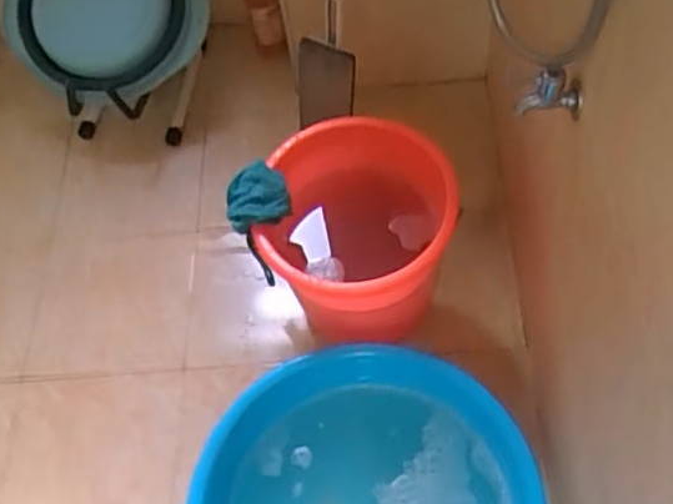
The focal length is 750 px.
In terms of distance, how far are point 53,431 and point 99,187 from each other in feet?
1.862

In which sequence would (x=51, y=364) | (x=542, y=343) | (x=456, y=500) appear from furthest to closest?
(x=51, y=364), (x=542, y=343), (x=456, y=500)

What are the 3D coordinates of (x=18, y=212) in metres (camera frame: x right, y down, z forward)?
(-0.674, -0.083, 1.632)

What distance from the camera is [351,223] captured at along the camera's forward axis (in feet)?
4.521

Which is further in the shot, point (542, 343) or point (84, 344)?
point (84, 344)

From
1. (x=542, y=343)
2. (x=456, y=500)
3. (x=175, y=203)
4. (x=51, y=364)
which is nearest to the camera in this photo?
(x=456, y=500)

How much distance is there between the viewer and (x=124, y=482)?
125.7 centimetres

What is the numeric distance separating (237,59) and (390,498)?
1020 millimetres

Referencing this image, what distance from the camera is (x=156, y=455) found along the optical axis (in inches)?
50.16

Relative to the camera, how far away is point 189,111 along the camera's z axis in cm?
170.2

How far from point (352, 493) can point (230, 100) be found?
0.932m

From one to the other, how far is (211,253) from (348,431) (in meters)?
0.499

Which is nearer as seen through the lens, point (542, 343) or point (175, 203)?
point (542, 343)

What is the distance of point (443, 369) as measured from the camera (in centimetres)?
116.3

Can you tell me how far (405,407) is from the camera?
1162mm

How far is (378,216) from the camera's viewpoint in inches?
53.35

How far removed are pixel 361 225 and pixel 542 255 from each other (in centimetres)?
33.2

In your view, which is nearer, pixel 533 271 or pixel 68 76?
pixel 533 271

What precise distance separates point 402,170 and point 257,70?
1.864 ft

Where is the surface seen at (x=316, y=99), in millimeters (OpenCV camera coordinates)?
(-36, -280, 1388)

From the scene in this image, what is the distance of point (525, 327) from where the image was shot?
1.281m

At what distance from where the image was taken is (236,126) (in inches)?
66.53

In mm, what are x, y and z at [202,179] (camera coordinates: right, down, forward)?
(-284, -155, 1623)
